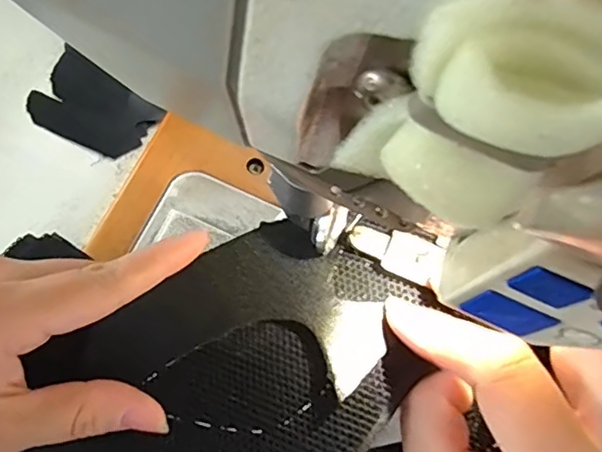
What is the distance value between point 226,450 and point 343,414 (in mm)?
41

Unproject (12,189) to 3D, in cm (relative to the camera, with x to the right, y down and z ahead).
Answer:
(-21.9, -2.8, 39.9)

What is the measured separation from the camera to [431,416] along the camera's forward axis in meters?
0.20

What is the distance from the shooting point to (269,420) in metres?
0.20

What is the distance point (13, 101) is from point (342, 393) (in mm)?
383

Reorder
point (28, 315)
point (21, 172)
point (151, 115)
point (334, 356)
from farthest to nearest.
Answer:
point (151, 115) → point (21, 172) → point (334, 356) → point (28, 315)

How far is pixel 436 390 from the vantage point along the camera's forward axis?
0.658ft

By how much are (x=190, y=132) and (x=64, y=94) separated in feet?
0.41

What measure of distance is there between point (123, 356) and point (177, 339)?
2.0cm

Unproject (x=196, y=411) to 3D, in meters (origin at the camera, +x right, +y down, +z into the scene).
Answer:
(-0.036, 0.065, 0.193)

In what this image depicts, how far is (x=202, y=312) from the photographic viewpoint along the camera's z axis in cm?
20.0

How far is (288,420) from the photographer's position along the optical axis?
19.5 centimetres

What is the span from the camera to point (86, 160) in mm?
431

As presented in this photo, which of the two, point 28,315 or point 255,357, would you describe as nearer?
point 28,315

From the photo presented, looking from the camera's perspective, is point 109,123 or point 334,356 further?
point 109,123

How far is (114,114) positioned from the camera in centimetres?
44.4

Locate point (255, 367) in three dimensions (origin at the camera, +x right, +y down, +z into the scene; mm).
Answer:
(-17, 50, 199)

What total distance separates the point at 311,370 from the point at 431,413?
40mm

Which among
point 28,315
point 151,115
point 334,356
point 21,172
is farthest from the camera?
point 151,115

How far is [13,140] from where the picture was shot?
41.9 cm

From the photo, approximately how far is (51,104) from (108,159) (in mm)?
74

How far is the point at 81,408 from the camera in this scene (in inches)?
6.76
